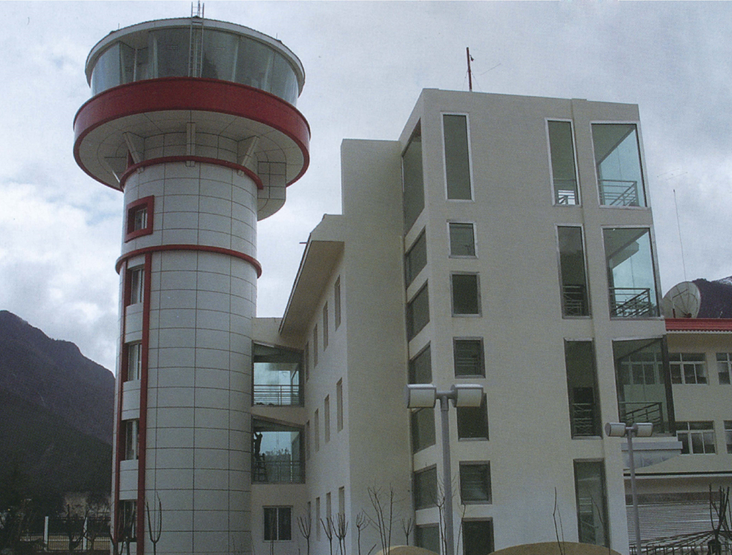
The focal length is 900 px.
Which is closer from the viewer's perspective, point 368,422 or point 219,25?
point 368,422

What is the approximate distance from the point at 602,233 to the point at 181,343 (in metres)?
17.9

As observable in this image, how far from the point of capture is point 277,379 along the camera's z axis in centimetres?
4019

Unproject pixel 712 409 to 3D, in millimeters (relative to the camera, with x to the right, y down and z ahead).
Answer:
(13281, 5055, 34656)

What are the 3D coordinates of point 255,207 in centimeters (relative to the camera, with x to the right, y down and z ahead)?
(-502, -320, 4119)

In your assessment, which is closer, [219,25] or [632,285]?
[632,285]

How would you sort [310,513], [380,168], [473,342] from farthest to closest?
1. [310,513]
2. [380,168]
3. [473,342]

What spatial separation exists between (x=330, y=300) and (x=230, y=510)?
9985 millimetres

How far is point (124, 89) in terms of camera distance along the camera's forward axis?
37.6m

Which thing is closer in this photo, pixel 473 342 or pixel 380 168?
pixel 473 342

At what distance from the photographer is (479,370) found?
25.9 meters

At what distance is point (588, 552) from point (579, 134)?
50.6ft

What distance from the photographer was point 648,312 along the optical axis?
26922mm

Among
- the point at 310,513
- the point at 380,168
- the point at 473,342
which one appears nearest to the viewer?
the point at 473,342

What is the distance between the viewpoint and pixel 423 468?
27375 mm

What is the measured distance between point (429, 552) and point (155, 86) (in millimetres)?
25440

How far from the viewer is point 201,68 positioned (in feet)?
125

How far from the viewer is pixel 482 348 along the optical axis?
25.9 metres

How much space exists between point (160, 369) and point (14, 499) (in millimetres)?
16519

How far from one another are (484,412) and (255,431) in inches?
643

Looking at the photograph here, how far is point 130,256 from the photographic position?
125ft

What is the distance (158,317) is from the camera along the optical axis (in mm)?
36969

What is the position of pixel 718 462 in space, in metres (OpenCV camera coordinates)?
(13.28, 6.97, 34.06)
